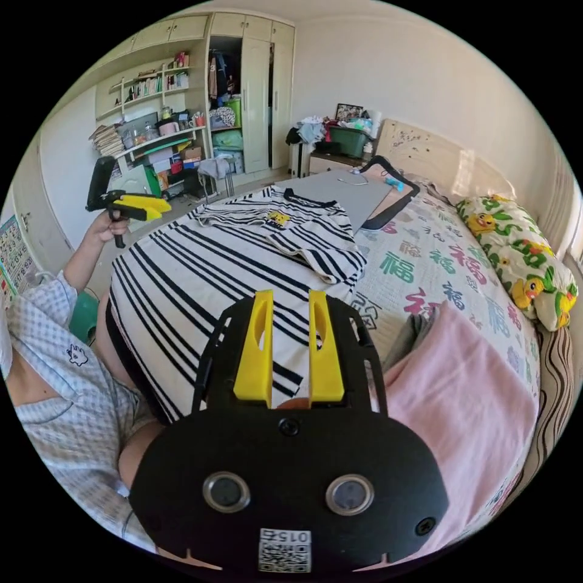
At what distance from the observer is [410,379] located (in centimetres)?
16.3

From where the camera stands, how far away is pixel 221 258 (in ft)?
1.229

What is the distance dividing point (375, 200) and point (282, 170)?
7.947 ft

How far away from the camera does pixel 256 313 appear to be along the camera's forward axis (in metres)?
0.095

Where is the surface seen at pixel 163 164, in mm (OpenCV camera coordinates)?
(-1579, -1638, 1403)

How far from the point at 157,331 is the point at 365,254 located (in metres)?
0.501

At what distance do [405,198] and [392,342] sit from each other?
1068mm

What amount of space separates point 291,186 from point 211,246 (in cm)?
55.1

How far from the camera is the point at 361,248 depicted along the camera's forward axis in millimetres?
437

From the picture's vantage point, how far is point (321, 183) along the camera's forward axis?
792 mm

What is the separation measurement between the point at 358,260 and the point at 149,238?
62.4cm

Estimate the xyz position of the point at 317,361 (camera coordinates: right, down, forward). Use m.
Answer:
(0.012, 0.028, 0.071)

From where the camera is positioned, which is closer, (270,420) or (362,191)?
(270,420)

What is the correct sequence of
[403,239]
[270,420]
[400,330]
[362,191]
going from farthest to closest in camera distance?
[362,191] → [403,239] → [400,330] → [270,420]

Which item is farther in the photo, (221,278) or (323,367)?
(221,278)

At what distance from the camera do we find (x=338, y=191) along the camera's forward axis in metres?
0.726

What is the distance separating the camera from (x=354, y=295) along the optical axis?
33.4 cm

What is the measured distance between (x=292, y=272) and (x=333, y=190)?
620 millimetres

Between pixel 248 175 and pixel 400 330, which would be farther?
pixel 248 175

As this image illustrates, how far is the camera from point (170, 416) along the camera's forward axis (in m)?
0.187

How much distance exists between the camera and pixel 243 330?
0.085 meters

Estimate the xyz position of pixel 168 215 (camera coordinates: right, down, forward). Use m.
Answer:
(-1.502, -0.985, 1.672)

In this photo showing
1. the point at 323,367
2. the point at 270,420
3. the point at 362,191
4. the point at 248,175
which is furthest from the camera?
the point at 248,175
